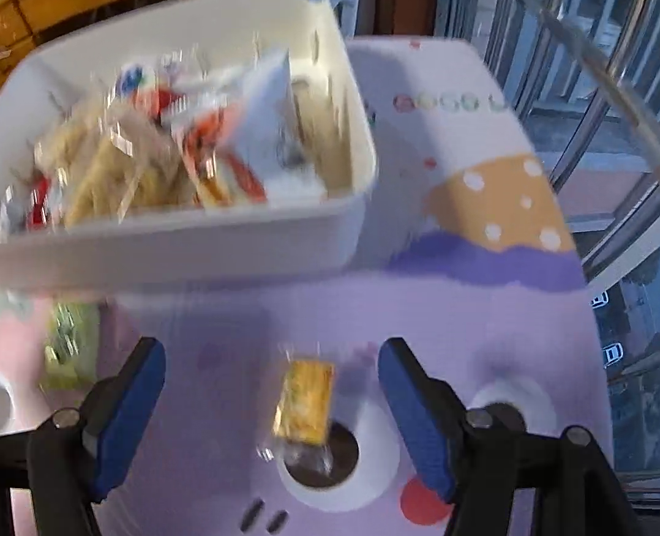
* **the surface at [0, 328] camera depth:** 8.5 inches
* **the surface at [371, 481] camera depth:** 7.1 inches
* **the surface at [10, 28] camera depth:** 25.3 inches
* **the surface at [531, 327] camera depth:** 8.5 inches
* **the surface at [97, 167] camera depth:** 7.7 inches
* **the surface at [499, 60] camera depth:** 18.6 inches
